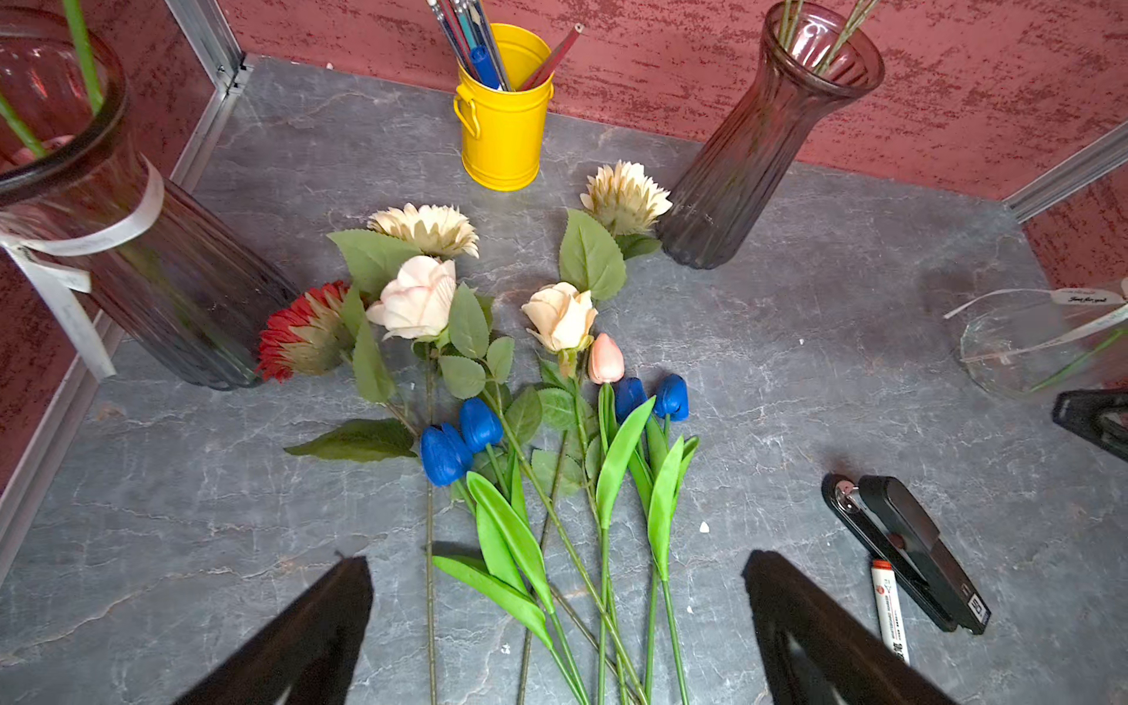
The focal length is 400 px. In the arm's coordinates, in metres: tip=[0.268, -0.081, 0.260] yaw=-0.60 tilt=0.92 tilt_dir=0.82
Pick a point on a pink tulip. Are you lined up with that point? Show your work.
Pink tulip: pixel (606, 358)
Where the gripper would land if it went straight down: (501, 556)
Error right in the picture ≈ 0.087 m
Error up in the picture ≈ 0.155 m
Picture right, in the arm's axes = (cos(yaw), sin(yaw)) = (cos(-0.60), sin(-0.60)) = (0.825, -0.565)
Picture up, in the arm's axes = (-sin(yaw), cos(yaw)) = (0.565, 0.825)
Move = error right * picture right + error up * picture up = 0.087 * (0.825, -0.565) + 0.155 * (0.565, 0.825) = (0.159, 0.079) m
Goal = tip + move = (0.268, -0.081) + (0.159, 0.079) = (0.427, -0.002) m
Length of the move = sqrt(0.159^2 + 0.079^2) = 0.178 m
Lined up (within 0.02 m)? 0.178 >= 0.02, so no
